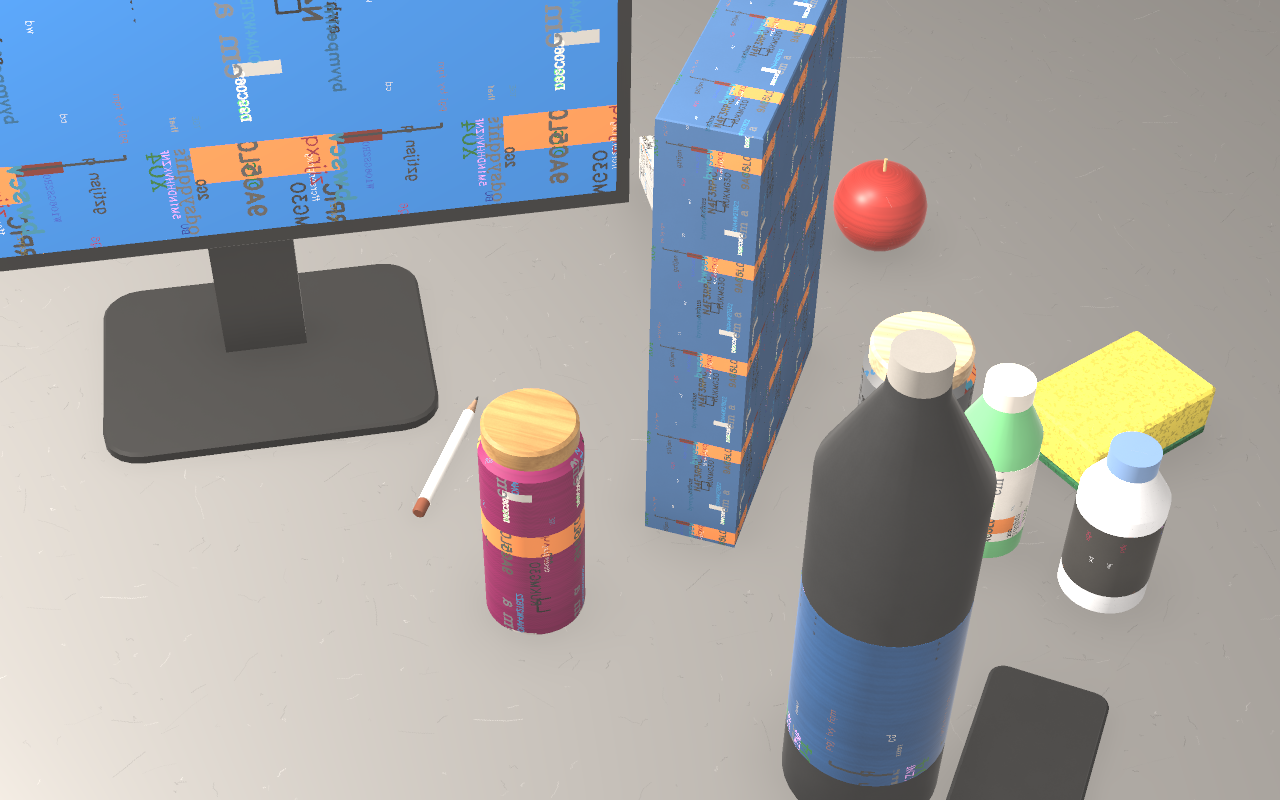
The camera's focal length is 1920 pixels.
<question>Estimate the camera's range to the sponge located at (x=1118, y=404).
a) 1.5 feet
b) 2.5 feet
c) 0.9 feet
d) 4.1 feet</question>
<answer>d</answer>
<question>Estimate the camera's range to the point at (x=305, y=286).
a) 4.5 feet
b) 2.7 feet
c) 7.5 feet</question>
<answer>a</answer>
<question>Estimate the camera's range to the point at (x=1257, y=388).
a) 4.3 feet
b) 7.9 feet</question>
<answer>a</answer>
